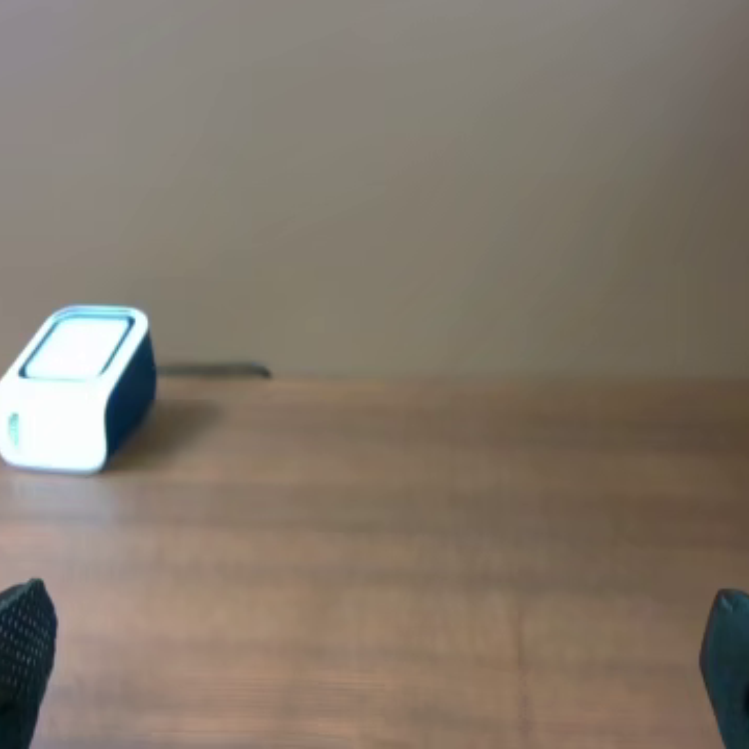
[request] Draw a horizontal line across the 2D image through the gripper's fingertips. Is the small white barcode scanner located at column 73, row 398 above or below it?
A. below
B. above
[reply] B
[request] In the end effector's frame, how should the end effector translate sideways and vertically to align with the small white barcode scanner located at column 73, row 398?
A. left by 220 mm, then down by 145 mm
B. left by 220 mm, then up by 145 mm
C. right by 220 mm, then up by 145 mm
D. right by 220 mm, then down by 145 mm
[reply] A
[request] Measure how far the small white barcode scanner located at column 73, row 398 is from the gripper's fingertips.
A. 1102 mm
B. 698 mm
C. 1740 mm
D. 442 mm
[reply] D
